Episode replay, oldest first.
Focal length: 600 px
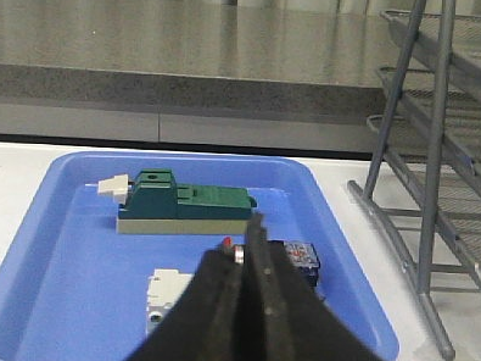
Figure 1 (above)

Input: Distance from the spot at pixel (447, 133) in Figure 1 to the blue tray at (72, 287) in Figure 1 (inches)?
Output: approx. 12 in
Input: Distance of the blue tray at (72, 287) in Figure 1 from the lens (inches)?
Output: approx. 18 in
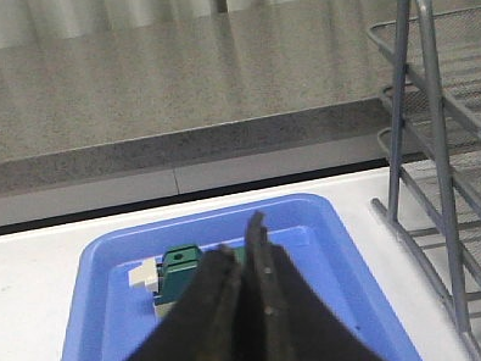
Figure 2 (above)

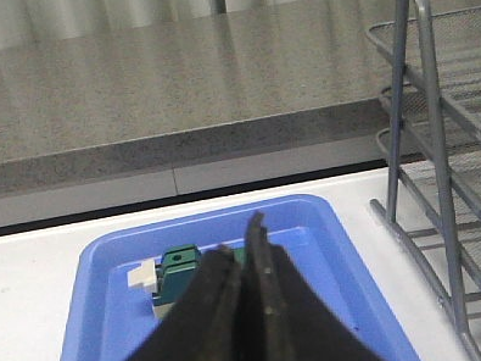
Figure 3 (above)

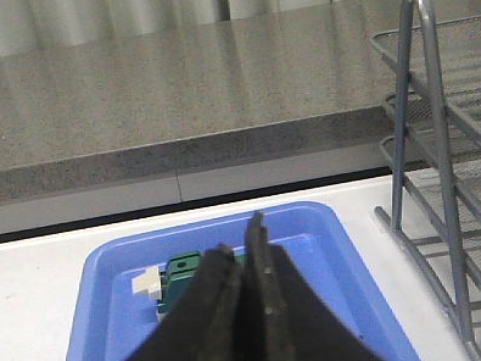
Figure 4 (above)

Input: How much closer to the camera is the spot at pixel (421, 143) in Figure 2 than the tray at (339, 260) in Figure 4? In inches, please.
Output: 3 in
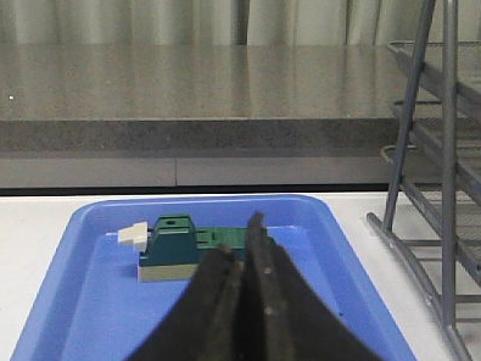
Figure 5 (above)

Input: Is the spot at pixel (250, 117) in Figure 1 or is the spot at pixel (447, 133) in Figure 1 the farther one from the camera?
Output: the spot at pixel (250, 117) in Figure 1
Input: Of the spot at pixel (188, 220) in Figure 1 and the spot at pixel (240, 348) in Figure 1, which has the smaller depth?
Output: the spot at pixel (240, 348) in Figure 1
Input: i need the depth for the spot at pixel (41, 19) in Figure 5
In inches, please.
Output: approx. 49 in
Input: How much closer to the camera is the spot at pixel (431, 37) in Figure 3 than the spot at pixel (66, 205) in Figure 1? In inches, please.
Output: 6 in
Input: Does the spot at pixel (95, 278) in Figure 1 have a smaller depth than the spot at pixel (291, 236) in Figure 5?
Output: yes
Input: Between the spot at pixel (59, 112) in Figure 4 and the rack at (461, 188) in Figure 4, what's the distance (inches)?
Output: approx. 24 in
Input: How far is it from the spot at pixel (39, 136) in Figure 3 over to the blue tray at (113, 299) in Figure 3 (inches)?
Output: approx. 11 in
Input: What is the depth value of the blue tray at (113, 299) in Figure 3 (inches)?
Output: approx. 23 in
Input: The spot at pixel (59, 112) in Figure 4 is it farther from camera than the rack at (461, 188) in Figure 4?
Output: yes
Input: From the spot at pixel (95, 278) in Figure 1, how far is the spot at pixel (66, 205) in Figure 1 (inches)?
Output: approx. 5 in
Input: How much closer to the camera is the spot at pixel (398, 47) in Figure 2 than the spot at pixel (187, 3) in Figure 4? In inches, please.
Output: 29 in
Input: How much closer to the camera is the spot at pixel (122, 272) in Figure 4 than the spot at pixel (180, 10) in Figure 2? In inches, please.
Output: 24 in
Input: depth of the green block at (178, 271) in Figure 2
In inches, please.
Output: approx. 21 in
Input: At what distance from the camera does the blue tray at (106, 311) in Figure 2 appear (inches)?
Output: approx. 22 in
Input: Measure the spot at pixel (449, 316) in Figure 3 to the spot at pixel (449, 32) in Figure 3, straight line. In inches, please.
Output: approx. 12 in
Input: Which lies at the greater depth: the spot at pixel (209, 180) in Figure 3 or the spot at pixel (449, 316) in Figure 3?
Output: the spot at pixel (209, 180) in Figure 3
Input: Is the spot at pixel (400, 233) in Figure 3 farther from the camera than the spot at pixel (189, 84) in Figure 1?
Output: no
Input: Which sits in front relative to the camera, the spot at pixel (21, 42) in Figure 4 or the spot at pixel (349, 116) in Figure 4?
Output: the spot at pixel (349, 116) in Figure 4
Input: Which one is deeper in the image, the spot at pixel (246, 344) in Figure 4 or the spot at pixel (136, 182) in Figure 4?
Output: the spot at pixel (136, 182) in Figure 4
